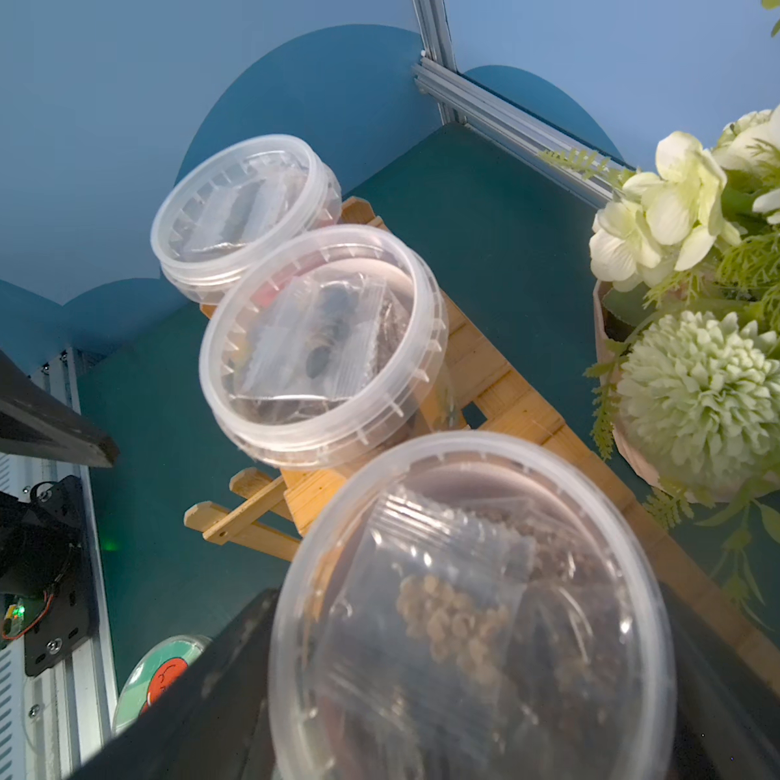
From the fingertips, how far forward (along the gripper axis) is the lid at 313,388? The forward distance from the fingertips along the gripper's pointing direction to the lid at 313,388 is 3.7cm.
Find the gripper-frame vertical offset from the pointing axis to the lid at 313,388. The up/down offset of the lid at 313,388 from the tool axis, in the gripper's own frame, is 3.2cm up.
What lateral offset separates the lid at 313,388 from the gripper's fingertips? Measured sideways from the fingers, the position of the lid at 313,388 is 3.7cm left.
